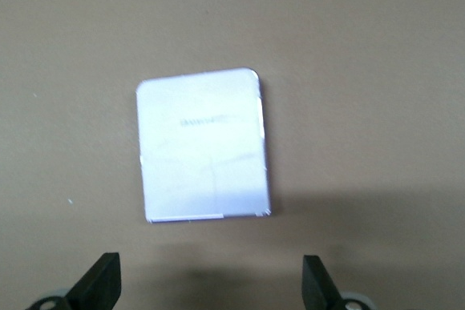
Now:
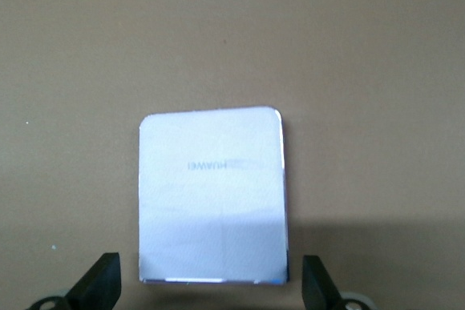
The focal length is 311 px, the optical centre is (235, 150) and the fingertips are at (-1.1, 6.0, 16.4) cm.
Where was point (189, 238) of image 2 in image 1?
[186, 183]
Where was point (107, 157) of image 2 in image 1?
[110, 121]
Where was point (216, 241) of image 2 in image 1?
[208, 184]
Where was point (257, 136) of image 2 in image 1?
[238, 94]
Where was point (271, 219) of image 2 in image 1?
[253, 163]
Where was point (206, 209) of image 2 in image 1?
[198, 158]
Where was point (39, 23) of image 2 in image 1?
[35, 2]
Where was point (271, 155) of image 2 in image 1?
[250, 109]
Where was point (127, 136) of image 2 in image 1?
[126, 101]
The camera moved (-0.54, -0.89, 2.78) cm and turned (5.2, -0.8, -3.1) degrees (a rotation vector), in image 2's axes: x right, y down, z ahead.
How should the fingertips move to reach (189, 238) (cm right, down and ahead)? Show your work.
Match in image 1: (186, 183)
Lens distortion: small
Without the rotation = (186, 183) rotated by (-5.2, 0.8, 3.1) degrees = (187, 209)
Shift in y = 209 - 238 = -29 px
Pixels from centre = 209 - 150 = 59 px
Depth = (focal length * move down - pixels from centre * move ahead) / shift = (311 * (-0.89) - 59 * 2.78) / (-29) = (-276.79 - 164.02) / (-29) = -440.81 / (-29) = 15.2 cm
Right of the camera = (x - centre x) * depth / focal length = (189 - 235) * 15.2 / 311 = -2.2 cm
Down from the camera = (y - centre y) * depth / focal length = (238 - 150) * 15.2 / 311 = 4.3 cm
From the fingertips = (right, down, depth) - fingertips = (-2.2, 4.3, 15.2) - (-1.1, 6.0, 16.4) = (-1.1, -1.7, -1.2) cm
Between the fingers? maybe
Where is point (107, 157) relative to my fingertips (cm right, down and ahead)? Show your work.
Match in image 1: (110, 121)
Lens distortion: small
Without the rotation = (110, 121) rotated by (-5.2, 0.8, 3.1) degrees = (117, 143)
Shift in y = 143 - 157 = -14 px
Pixels from centre = 143 - 150 = -7 px
Depth = (focal length * move down - pixels from centre * move ahead) / shift = (311 * (-0.89) - (-7) * 2.78) / (-14) = (-276.79 - (-19.46)) / (-14) = -257.33 / (-14) = 18.4 cm
Right of the camera = (x - centre x) * depth / focal length = (107 - 235) * 18.4 / 311 = -7.6 cm
Down from the camera = (y - centre y) * depth / focal length = (157 - 150) * 18.4 / 311 = 0.4 cm
From the fingertips = (right, down, depth) - fingertips = (-7.6, 0.4, 18.4) - (-1.1, 6.0, 16.4) = (-6.5, -5.6, 2.0) cm
Between the fingers? no
